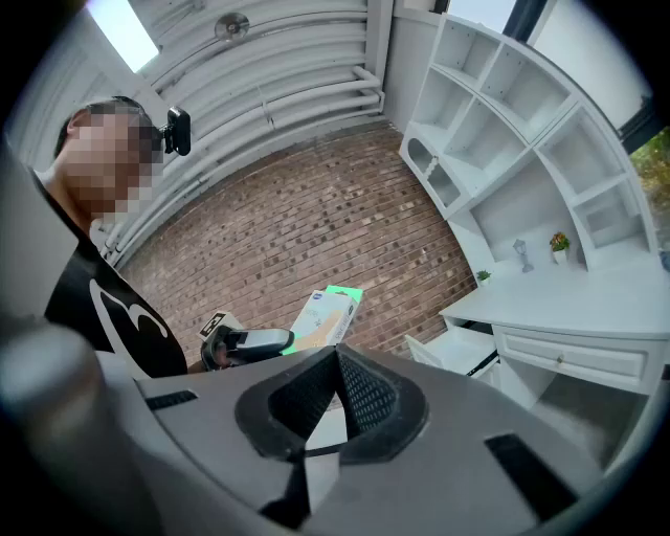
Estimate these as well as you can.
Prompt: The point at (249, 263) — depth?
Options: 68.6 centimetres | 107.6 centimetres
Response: 107.6 centimetres

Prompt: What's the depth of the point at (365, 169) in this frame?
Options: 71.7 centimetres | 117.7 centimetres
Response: 117.7 centimetres

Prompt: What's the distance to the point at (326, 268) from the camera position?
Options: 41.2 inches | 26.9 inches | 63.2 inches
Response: 41.2 inches

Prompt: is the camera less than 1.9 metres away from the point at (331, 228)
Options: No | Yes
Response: Yes

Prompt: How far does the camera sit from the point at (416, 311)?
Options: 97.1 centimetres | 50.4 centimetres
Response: 97.1 centimetres

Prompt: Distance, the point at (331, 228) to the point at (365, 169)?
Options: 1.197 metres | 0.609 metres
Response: 0.609 metres

